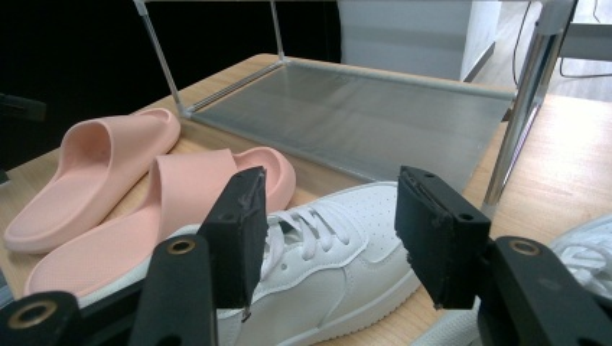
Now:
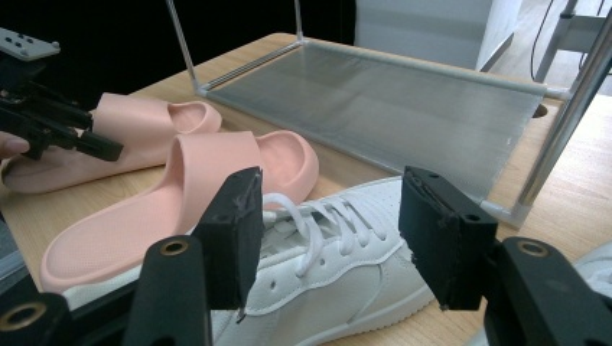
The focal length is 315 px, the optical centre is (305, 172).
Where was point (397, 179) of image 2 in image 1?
[368, 186]
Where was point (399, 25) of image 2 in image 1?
[383, 40]
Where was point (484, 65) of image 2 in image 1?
[468, 74]
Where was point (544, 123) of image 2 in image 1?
hidden
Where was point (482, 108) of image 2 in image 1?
[454, 115]
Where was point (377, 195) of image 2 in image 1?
[345, 202]
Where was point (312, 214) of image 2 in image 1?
[279, 222]
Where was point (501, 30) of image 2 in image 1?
[482, 40]
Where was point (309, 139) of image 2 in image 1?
[288, 153]
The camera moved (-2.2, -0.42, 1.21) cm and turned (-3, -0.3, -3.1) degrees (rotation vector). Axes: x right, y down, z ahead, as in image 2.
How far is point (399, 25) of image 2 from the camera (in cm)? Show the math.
Match in image 1: (383, 40)
Lens distortion: small
With the camera's turn undone = (383, 40) rotated by (3, 0.3, 3.1) degrees = (394, 25)
Shift in x = 394 − 399 = -5 px, too small to triangulate
Depth by eye ≈ 171.8 cm
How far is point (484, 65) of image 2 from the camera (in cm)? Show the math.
Match in image 1: (468, 74)
Lens distortion: small
With the camera's turn undone = (468, 74) rotated by (3, 0.3, 3.1) degrees = (479, 65)
Shift in x = 479 − 484 = -5 px, too small to triangulate
Depth by eye ≈ 171.8 cm
